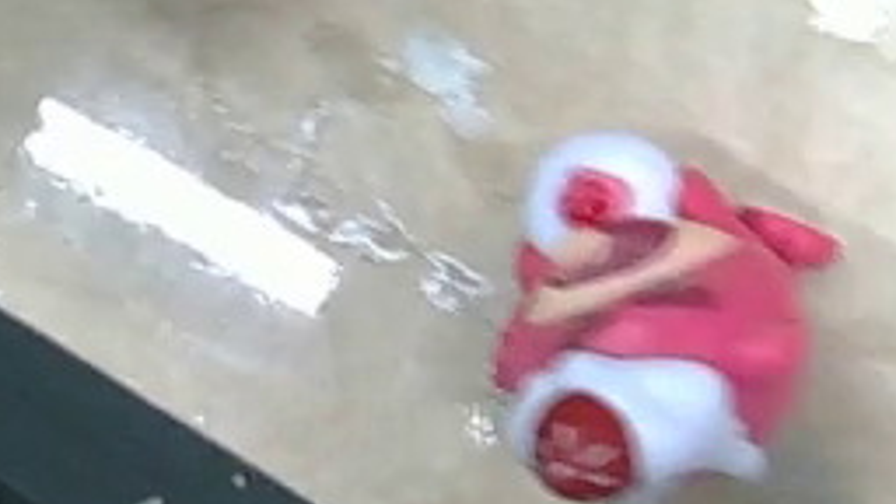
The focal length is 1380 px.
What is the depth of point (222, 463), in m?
0.236
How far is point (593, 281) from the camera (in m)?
0.169
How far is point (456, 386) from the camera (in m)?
0.222
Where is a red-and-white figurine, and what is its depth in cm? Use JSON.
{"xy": [652, 355], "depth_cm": 15.7}
